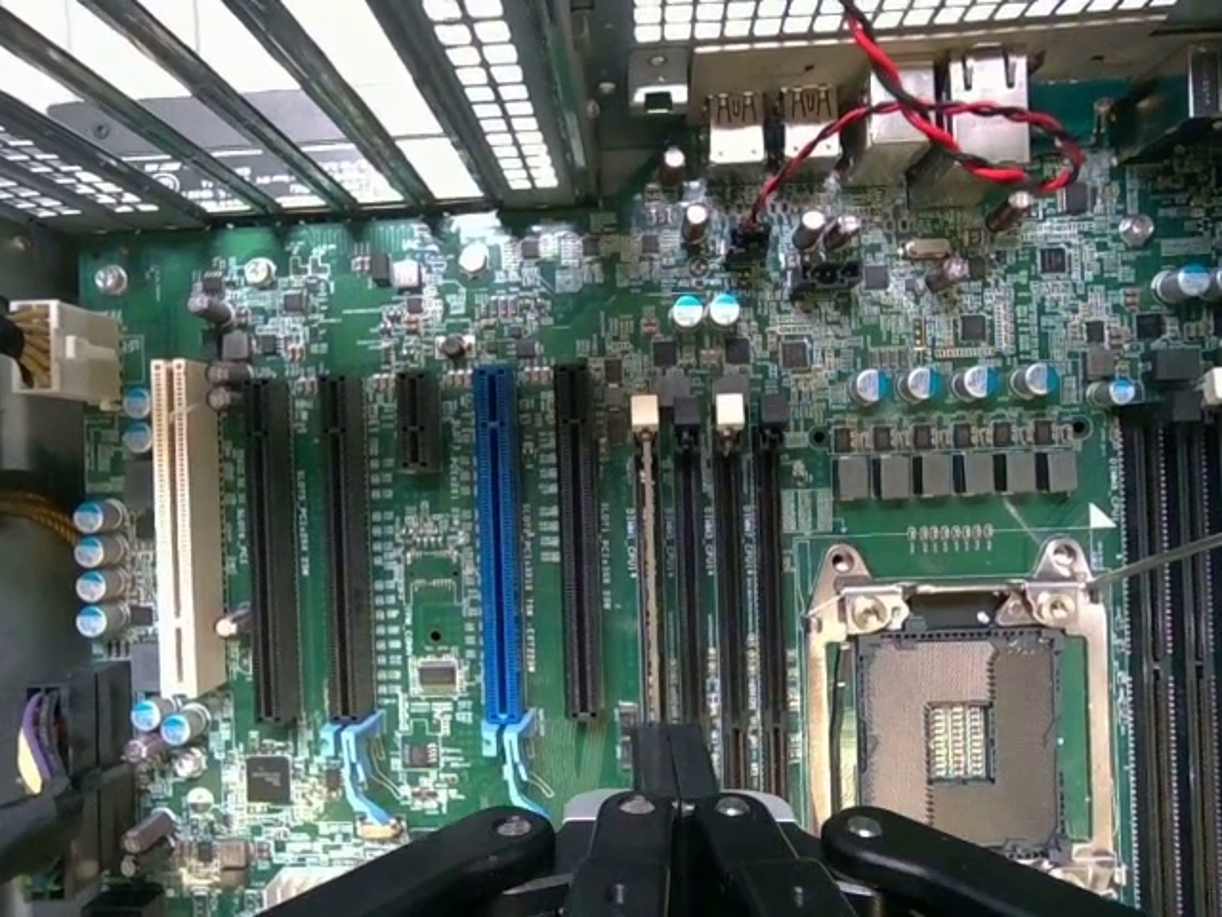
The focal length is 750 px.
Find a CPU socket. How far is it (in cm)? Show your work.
Position in the image: (955, 726)
Opposite edges: (808, 722), (1109, 714)
Size in the image = sqrt((1109 - 808)^2 + (722 - 714)^2) = 301 px
Real size ≈ 7.7 cm
Depth = focal length * real size / size in the image = 750 * 7.7 / 301 = 19.2 cm
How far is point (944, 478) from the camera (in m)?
0.188
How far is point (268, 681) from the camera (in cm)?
19.6
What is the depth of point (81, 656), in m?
0.201
